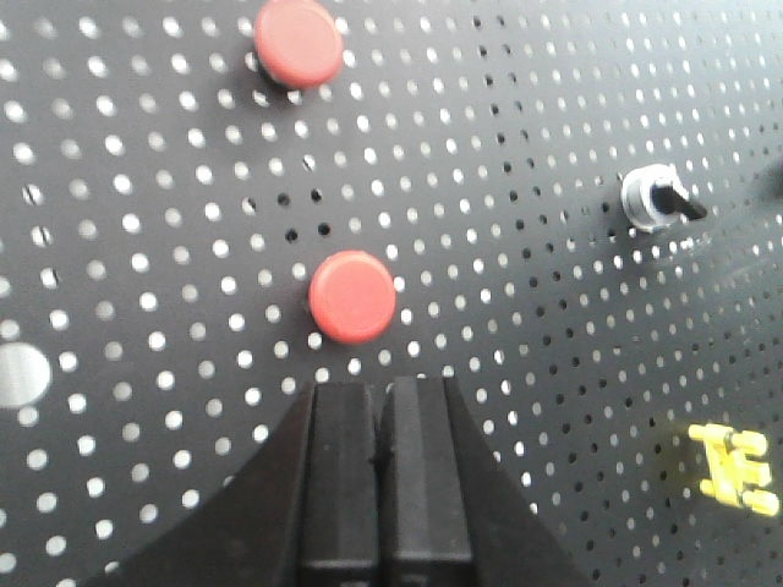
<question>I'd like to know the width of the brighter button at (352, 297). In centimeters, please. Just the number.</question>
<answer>3.8</answer>
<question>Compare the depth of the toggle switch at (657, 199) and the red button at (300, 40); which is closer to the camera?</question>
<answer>red button</answer>
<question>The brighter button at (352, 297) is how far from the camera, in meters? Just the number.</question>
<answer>0.250</answer>
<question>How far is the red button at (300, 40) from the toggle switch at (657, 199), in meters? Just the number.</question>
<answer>0.212</answer>
